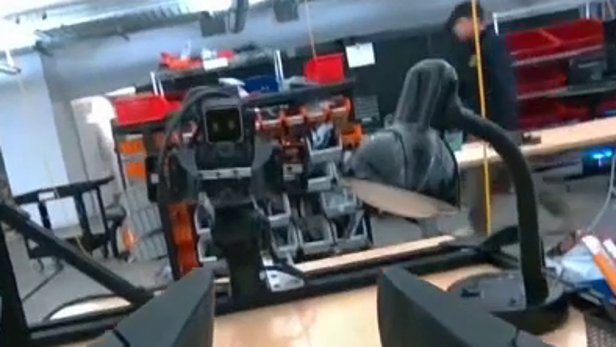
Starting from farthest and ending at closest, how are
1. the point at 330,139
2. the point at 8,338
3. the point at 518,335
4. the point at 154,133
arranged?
the point at 154,133, the point at 330,139, the point at 8,338, the point at 518,335

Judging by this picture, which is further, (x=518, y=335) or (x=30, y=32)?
(x=30, y=32)

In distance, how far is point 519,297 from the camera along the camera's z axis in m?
0.58

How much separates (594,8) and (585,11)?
7.6 cm

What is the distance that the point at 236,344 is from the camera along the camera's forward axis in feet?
2.05

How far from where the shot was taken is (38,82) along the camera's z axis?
5025mm

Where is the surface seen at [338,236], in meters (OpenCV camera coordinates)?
(0.135, 0.303, 2.432)

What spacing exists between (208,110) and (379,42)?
15.397 ft

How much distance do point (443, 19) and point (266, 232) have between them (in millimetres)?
4830

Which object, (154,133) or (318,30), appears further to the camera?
(318,30)

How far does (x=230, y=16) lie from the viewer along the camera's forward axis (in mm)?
5079

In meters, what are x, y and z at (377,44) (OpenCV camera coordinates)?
(0.642, -1.233, 5.058)

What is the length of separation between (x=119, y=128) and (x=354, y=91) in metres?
1.28

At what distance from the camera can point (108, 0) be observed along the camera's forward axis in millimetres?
4681

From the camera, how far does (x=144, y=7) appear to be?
479.7 centimetres

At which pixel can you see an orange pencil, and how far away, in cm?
[607,268], 38.7 cm

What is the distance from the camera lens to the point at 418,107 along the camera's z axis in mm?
547

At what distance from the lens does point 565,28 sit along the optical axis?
4986 mm
